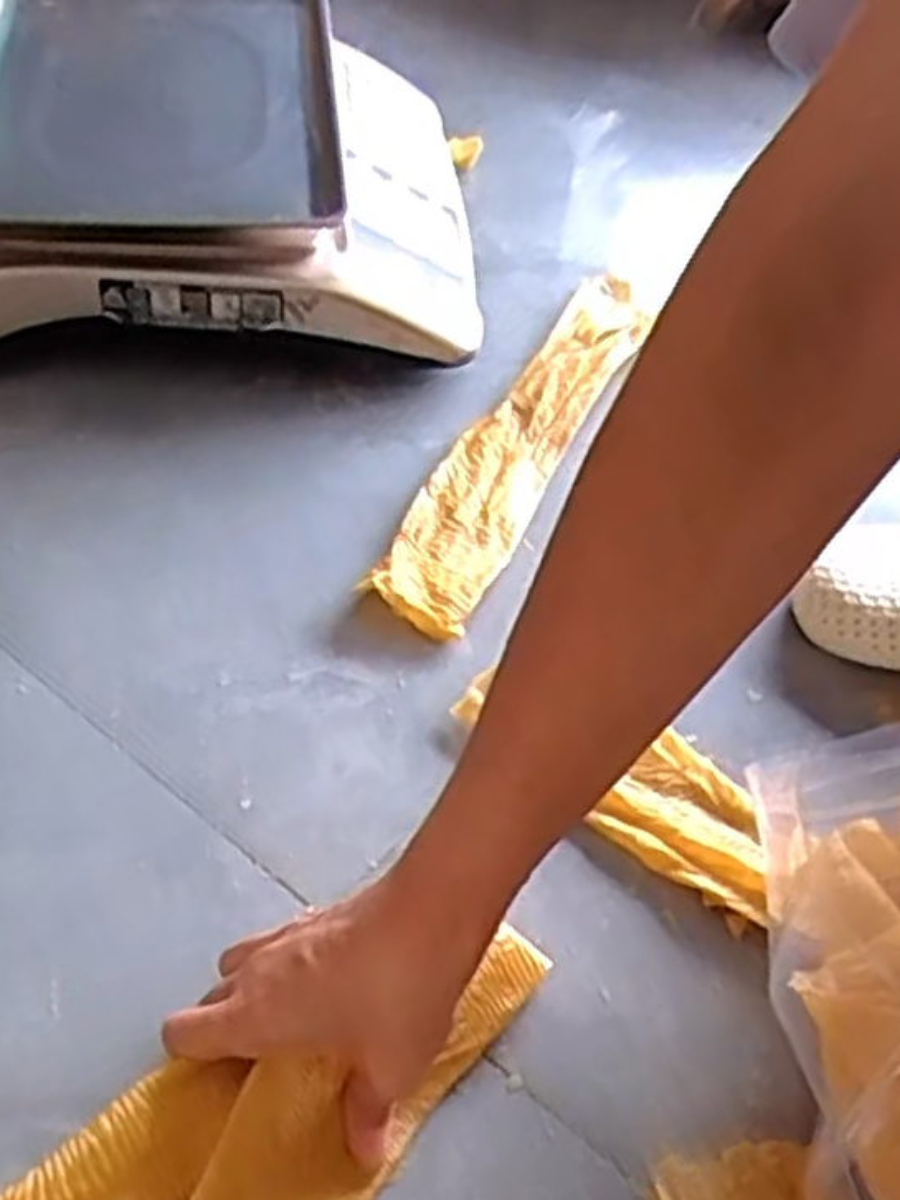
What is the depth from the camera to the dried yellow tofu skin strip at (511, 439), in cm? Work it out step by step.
Edges: (615, 277), (406, 622)
Real span across the view ~ 25.1 cm
Span in the image = sqrt((615 - 406)**2 + (622 - 277)**2) = 403 px
Focal length ~ 1160 px
Depth = focal length * real span / span in the image = 1160 * 25.1 / 403 = 72.2 cm
